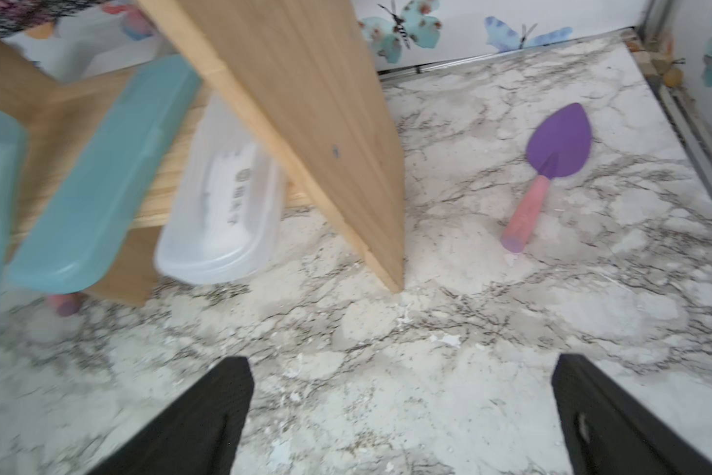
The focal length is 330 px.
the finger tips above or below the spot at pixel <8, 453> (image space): above
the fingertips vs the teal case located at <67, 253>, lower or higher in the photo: lower
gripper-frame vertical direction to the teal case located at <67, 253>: down
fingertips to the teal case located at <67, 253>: 25.7 cm
